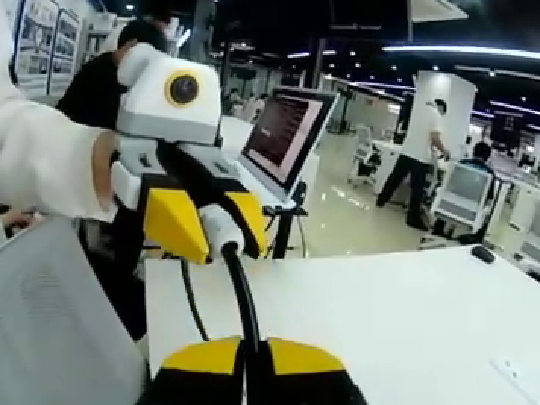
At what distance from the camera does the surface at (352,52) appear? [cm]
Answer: I'd say 535.4 cm.
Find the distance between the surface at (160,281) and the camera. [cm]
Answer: The camera is 56.2 cm from the surface at (160,281).
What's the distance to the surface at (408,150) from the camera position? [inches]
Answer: 135.5 in from the camera.
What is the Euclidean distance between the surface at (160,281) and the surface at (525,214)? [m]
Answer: I'd say 5.483 m.
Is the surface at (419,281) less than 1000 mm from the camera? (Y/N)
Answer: Y
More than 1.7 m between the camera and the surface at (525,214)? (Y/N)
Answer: Y
